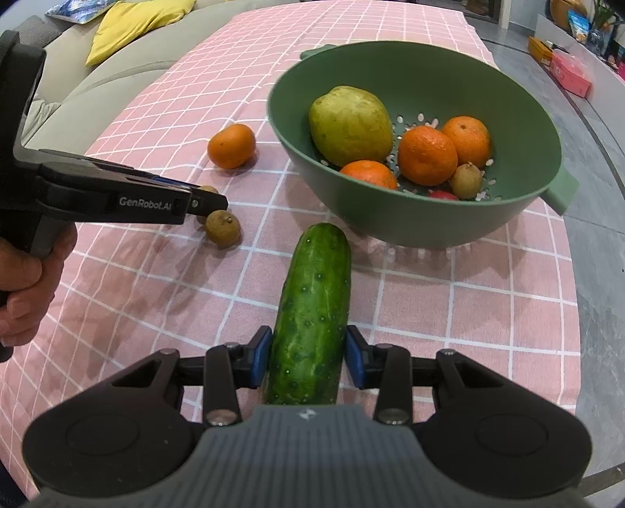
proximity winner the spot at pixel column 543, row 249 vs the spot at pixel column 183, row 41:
The spot at pixel column 543, row 249
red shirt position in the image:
Red shirt not visible
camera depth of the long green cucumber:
0.125 metres
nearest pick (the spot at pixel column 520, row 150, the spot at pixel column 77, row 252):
The spot at pixel column 520, row 150
